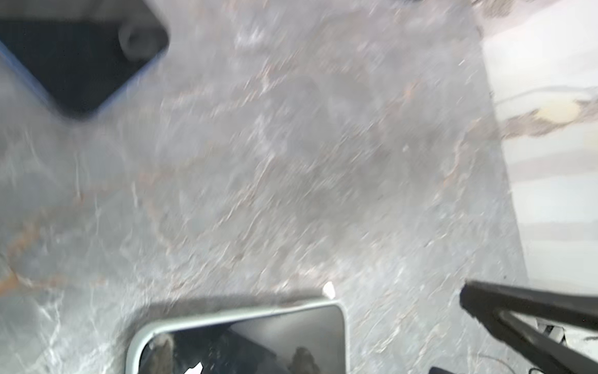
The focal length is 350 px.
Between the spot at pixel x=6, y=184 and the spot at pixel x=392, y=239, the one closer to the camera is the spot at pixel x=6, y=184.
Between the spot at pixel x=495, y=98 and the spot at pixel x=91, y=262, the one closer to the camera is the spot at pixel x=91, y=262.
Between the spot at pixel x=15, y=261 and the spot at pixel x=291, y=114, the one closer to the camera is the spot at pixel x=15, y=261.
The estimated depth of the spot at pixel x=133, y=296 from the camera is 6.0 inches.
